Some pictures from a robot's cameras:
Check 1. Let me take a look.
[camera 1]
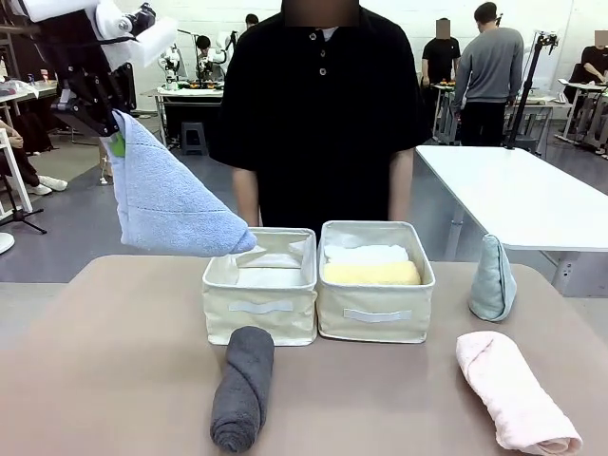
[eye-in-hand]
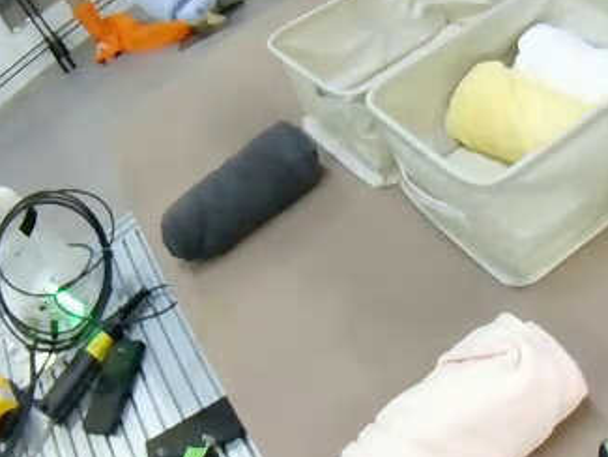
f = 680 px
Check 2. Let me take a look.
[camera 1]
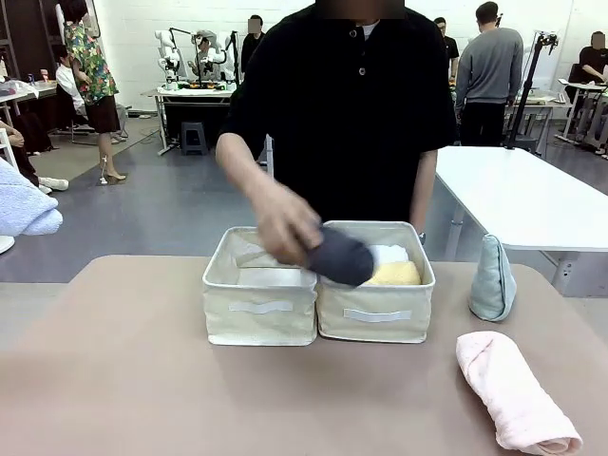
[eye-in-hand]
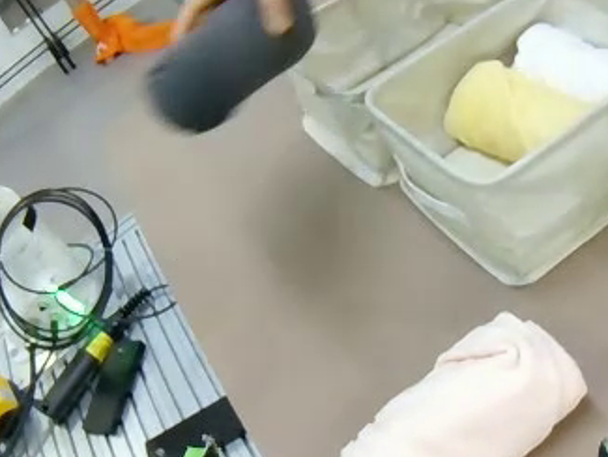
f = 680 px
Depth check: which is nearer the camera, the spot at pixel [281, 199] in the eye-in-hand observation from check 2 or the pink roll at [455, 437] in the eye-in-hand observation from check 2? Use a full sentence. Out of the spot at pixel [281, 199] in the eye-in-hand observation from check 2 and the pink roll at [455, 437] in the eye-in-hand observation from check 2, closest to the camera is the pink roll at [455, 437] in the eye-in-hand observation from check 2.
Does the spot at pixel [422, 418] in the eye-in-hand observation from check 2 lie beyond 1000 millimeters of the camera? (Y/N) N
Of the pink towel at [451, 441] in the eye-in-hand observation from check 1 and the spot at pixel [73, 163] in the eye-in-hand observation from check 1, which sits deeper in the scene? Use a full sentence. Between the pink towel at [451, 441] in the eye-in-hand observation from check 1 and the spot at pixel [73, 163] in the eye-in-hand observation from check 1, the one lying at greater depth is the spot at pixel [73, 163] in the eye-in-hand observation from check 1.
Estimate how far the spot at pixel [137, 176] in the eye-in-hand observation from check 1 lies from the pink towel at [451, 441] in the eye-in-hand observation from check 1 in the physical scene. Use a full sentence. Measured in 3D, the distance from the pink towel at [451, 441] in the eye-in-hand observation from check 1 to the spot at pixel [137, 176] in the eye-in-hand observation from check 1 is 723 millimeters.
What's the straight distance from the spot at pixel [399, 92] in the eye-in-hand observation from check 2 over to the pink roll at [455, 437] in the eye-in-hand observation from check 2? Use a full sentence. Measured point to point, the spot at pixel [399, 92] in the eye-in-hand observation from check 2 and the pink roll at [455, 437] in the eye-in-hand observation from check 2 are 373 millimeters apart.
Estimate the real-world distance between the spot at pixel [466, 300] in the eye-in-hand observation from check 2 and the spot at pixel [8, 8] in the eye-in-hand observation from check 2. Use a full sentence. The actual distance between the spot at pixel [466, 300] in the eye-in-hand observation from check 2 and the spot at pixel [8, 8] in the eye-in-hand observation from check 2 is close to 4247 millimeters.
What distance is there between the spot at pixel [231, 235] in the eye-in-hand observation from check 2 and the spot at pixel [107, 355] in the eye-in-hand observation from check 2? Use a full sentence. The vector from the spot at pixel [231, 235] in the eye-in-hand observation from check 2 to the spot at pixel [107, 355] in the eye-in-hand observation from check 2 has a length of 320 millimeters.
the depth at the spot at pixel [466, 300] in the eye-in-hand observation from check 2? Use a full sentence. The spot at pixel [466, 300] in the eye-in-hand observation from check 2 is at a depth of 624 millimeters.
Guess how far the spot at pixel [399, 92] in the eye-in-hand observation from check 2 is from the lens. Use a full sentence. In camera coordinates, the spot at pixel [399, 92] in the eye-in-hand observation from check 2 has a depth of 692 millimeters.
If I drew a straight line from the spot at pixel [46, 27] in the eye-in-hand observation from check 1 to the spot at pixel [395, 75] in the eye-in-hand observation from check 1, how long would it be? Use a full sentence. From the spot at pixel [46, 27] in the eye-in-hand observation from check 1 to the spot at pixel [395, 75] in the eye-in-hand observation from check 1 it is 4004 millimeters.
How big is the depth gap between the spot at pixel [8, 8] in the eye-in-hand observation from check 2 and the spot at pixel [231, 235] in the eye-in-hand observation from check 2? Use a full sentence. The spot at pixel [8, 8] in the eye-in-hand observation from check 2 is farther from the camera than the spot at pixel [231, 235] in the eye-in-hand observation from check 2 by 3155 millimeters.
